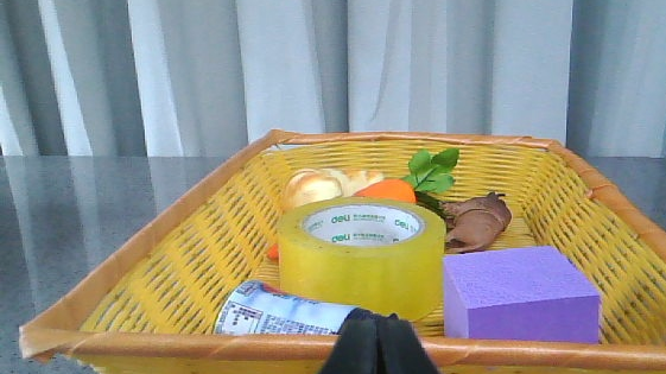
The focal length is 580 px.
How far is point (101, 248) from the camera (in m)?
0.49
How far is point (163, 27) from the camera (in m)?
0.69
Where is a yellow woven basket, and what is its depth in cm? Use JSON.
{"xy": [156, 280], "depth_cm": 31.0}
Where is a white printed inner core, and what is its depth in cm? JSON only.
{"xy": [363, 226], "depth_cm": 41.8}
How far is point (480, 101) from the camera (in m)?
0.74
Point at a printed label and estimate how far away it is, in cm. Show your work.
Pixel: (283, 310)
Endpoints: (222, 308), (355, 308)
Span in the image = 355 - 222 = 133 px
True span: about 6.3 cm
Distance = focal length * true span / span in the image = 580 * 6.3 / 133 = 27.5 cm
